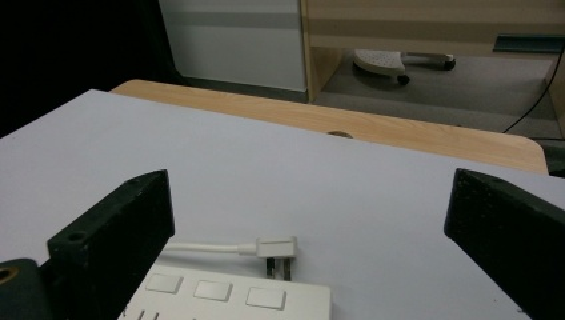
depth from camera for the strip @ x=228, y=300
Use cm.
Estimated at 22.2 centimetres.
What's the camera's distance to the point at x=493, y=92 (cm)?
It's 149.4 centimetres away.
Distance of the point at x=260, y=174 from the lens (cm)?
It's roughly 36.1 centimetres from the lens.
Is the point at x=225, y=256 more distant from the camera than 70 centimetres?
No
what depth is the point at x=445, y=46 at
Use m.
Estimated at 1.206 metres.
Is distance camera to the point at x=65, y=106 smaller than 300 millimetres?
No
